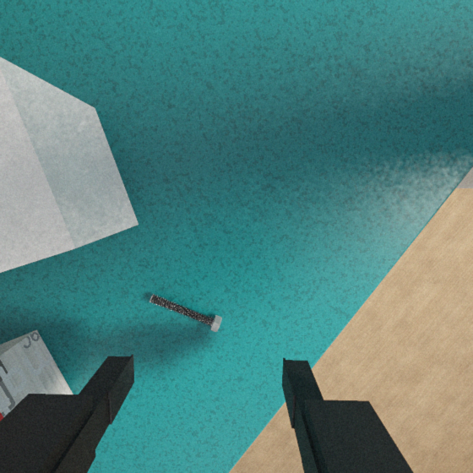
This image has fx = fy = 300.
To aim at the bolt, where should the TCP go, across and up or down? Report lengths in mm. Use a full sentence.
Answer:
To line the gripper up with the bolt, it should move 14 mm left and 7 mm up.
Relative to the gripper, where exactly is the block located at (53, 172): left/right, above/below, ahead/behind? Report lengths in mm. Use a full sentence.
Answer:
To touch the block located at (53, 172), the robot must shift its gripper 46 mm left, 74 mm up and 11 mm back.
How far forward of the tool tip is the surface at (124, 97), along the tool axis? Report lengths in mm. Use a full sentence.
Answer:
The axial distance from the jaws to the surface at (124, 97) is 42 mm.
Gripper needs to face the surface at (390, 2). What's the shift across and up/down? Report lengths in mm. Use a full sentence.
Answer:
Lining up the fingers on the surface at (390, 2) means moving them 80 mm right and 152 mm up.
